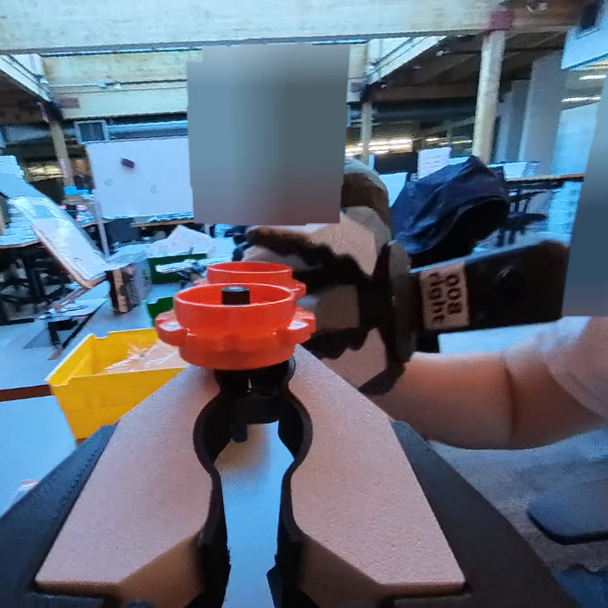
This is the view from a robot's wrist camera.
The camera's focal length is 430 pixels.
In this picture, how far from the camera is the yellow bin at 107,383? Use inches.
21.4
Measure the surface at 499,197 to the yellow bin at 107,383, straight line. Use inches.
42.7
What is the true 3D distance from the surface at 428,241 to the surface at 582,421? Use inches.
39.0
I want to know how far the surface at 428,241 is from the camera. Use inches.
53.7
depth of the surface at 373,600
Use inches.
2.3
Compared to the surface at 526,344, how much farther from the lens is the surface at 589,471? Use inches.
44.2
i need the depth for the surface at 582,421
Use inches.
16.5
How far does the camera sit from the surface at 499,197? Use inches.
48.5
